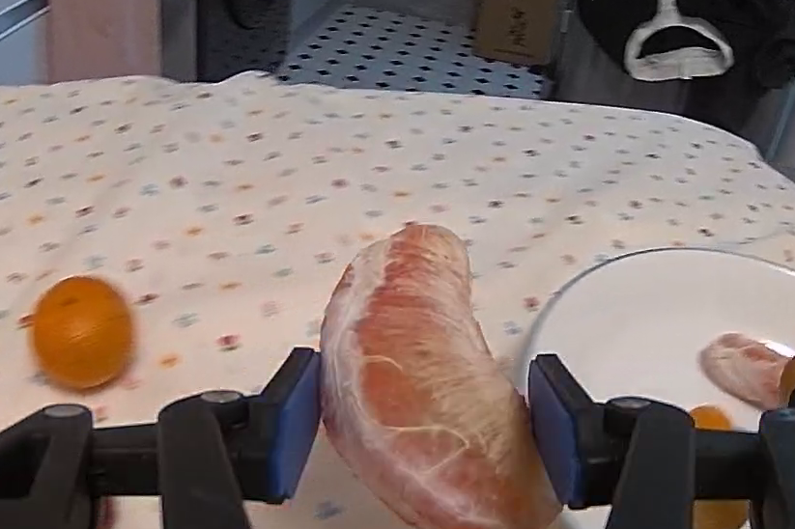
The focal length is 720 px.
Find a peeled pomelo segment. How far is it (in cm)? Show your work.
Pixel: (433, 389)
Edges: (328, 437), (501, 372)
Span in pixels = sqrt((501 - 328)^2 + (437 - 372)^2) = 185 px
Real span: about 3.8 cm
Distance = focal length * real span / span in pixels = 720 * 3.8 / 185 = 14.8 cm
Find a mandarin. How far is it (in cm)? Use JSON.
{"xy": [82, 348], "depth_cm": 23.6}
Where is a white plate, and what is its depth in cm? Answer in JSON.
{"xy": [640, 317], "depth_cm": 29.9}
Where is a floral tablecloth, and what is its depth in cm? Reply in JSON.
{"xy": [51, 209], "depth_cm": 33.6}
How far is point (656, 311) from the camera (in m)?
0.304
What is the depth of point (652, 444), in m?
0.090
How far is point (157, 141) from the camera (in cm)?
39.4
